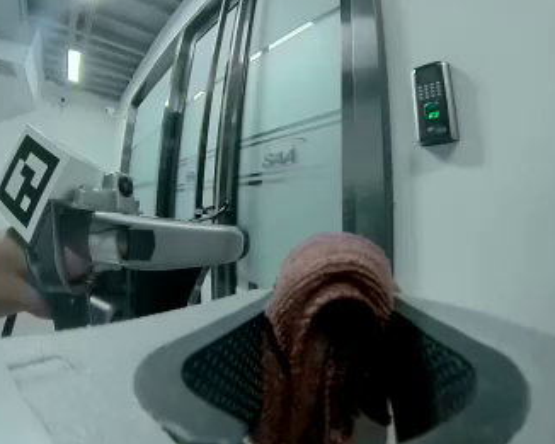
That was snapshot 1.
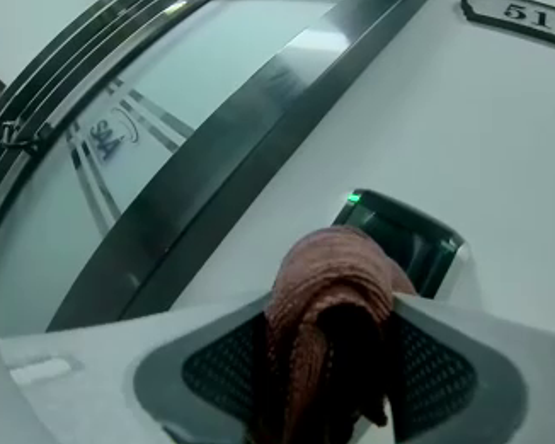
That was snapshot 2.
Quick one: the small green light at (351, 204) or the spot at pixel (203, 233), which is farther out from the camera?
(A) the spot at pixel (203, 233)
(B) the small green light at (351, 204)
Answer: A
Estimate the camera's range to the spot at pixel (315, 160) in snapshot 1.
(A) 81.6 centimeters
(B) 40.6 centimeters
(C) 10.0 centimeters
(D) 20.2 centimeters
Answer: A
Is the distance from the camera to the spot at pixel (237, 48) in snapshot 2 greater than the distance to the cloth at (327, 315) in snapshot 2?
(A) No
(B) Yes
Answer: B
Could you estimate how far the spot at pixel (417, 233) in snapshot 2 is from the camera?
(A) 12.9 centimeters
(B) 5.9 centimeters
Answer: A
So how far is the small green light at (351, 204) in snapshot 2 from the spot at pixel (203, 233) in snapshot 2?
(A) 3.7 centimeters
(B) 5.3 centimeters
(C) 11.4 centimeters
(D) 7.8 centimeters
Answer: C
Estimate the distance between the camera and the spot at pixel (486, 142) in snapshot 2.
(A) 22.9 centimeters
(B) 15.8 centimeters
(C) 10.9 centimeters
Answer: B
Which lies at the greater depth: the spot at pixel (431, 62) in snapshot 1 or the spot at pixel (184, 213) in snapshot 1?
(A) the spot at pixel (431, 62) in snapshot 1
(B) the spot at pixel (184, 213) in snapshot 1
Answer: B
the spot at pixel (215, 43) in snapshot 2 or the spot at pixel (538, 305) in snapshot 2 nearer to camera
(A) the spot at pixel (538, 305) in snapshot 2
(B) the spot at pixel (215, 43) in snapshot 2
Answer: A
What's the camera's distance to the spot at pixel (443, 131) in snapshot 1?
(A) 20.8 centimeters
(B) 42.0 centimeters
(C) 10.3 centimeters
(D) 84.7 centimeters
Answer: B
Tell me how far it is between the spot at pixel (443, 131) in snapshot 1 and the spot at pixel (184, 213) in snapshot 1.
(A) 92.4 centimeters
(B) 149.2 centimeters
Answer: B
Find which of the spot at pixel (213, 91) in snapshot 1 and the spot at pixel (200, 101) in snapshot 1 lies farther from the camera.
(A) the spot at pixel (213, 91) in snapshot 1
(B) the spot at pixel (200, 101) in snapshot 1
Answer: B
